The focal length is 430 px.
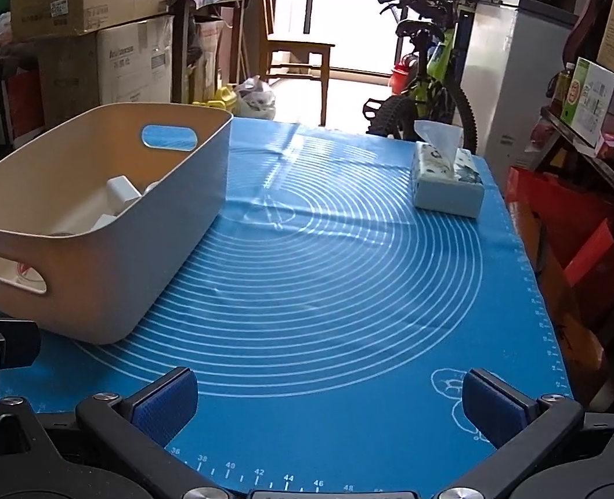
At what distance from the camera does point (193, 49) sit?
150.8cm

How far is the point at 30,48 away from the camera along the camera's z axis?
984 millimetres

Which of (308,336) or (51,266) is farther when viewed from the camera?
(308,336)

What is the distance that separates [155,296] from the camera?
361mm

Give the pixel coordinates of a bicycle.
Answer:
(419, 93)

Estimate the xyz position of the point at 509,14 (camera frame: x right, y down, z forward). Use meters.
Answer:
(0.728, -0.883, 1.307)

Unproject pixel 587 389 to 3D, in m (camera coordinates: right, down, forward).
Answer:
(0.565, 0.277, 0.711)

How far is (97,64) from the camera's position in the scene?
0.961 metres

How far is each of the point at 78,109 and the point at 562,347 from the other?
1.301 meters

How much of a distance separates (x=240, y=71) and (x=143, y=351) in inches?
78.89

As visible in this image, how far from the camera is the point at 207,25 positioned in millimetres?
1578

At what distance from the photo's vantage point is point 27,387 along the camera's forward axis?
0.919ft

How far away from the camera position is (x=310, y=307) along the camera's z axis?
1.268ft

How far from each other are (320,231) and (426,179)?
0.156 metres

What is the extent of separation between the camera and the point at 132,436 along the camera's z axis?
0.239ft

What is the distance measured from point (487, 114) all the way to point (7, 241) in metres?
1.667

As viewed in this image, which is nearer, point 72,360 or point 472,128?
point 72,360

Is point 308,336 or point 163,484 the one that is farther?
point 308,336
